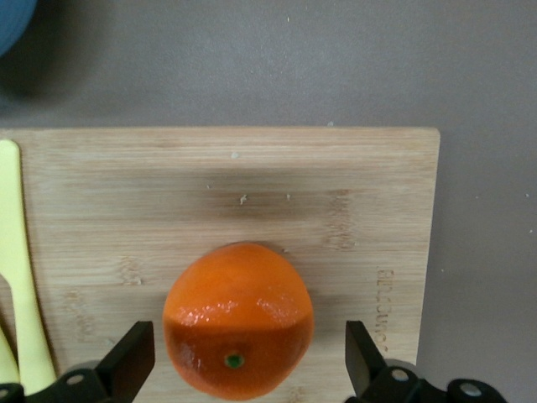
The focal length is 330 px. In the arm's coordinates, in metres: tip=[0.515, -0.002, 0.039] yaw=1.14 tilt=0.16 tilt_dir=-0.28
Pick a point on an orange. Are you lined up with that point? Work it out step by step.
Orange: at (237, 318)
Where the gripper would land: (250, 328)
Offset right in the image ~ -0.004 m
Offset up in the image ~ 0.020 m
Image right, in the arm's axes = (cos(yaw), sin(yaw)) = (cos(1.14), sin(1.14)) = (0.418, 0.909)
Image up, in the arm's axes = (-sin(yaw), cos(yaw)) = (-0.909, 0.418)
Move = offset right * image right + offset up * image up = -0.004 * (0.418, 0.909) + 0.020 * (-0.909, 0.418) = (-0.020, 0.005) m
New position = tip + move = (0.515, -0.002) + (-0.020, 0.005) = (0.495, 0.003) m
Distance to move = sqrt((-0.020)**2 + 0.005**2) = 0.021 m
Lined up (within 0.02 m)? 0.021 >= 0.02, so no
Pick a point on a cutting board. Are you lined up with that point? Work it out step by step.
Cutting board: at (127, 205)
Where the gripper would land: (250, 328)
Offset right in the image ~ -0.067 m
Offset up in the image ~ 0.057 m
Image right, in the arm's axes = (cos(yaw), sin(yaw)) = (cos(1.14), sin(1.14)) = (0.418, 0.909)
Image up, in the arm's axes = (-sin(yaw), cos(yaw)) = (-0.909, 0.418)
Move = offset right * image right + offset up * image up = -0.067 * (0.418, 0.909) + 0.057 * (-0.909, 0.418) = (-0.080, -0.037) m
New position = tip + move = (0.515, -0.002) + (-0.080, -0.037) = (0.435, -0.039) m
Distance to move = sqrt((-0.080)**2 + (-0.037)**2) = 0.088 m
Lined up (within 0.02 m)? 0.088 >= 0.02, so no
